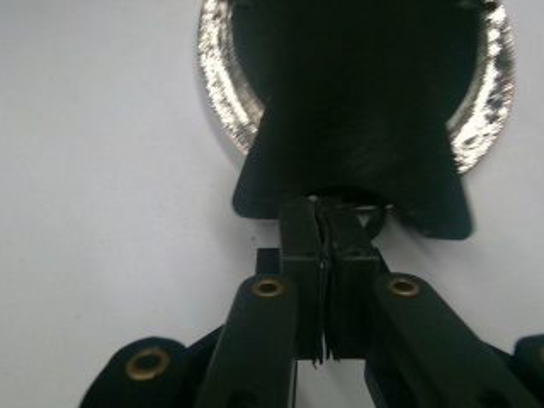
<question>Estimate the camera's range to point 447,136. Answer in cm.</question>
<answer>10.2 centimetres</answer>
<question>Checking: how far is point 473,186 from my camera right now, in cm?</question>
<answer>13.0 centimetres</answer>
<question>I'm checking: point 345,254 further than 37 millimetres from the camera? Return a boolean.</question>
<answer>true</answer>
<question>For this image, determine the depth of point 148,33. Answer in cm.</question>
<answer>16.1 centimetres</answer>
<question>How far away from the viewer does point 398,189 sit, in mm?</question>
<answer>97 millimetres</answer>
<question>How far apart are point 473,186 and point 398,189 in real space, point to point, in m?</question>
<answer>0.051 metres</answer>
